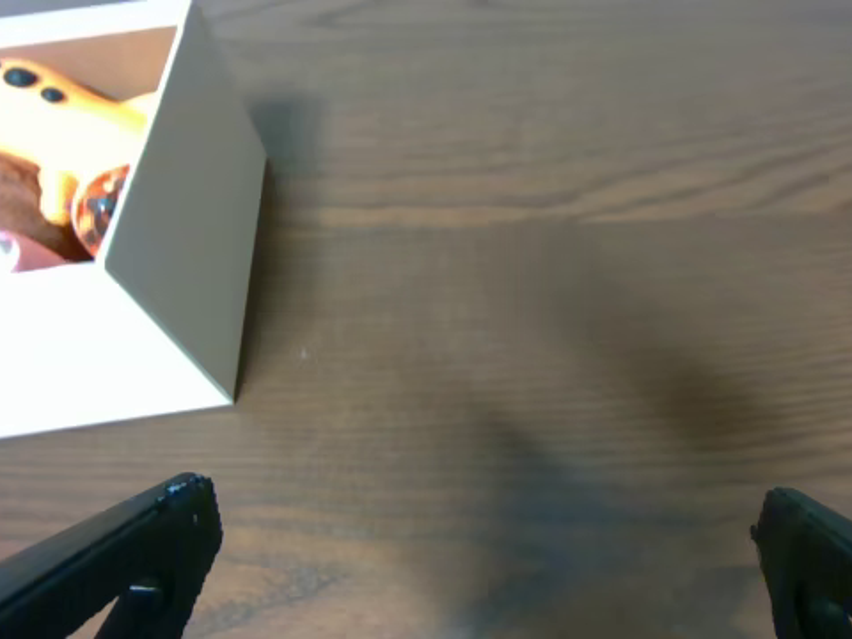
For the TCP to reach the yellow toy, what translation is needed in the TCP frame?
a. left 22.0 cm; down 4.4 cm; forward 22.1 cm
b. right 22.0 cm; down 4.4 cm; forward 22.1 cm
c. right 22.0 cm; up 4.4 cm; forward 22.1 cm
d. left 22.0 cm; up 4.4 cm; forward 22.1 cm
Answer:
d
